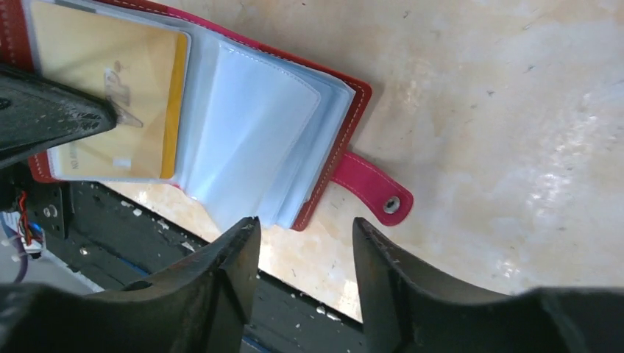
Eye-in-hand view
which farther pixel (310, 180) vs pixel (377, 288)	pixel (310, 180)
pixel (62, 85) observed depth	13.4 cm
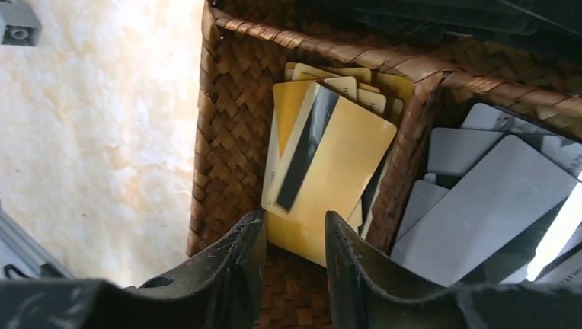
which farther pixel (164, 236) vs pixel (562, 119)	pixel (164, 236)
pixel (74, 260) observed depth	47.8 cm
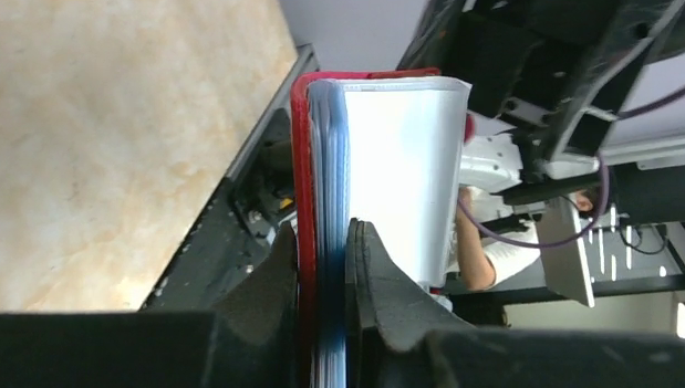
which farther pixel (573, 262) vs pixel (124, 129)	pixel (573, 262)
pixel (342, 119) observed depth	11.0 cm
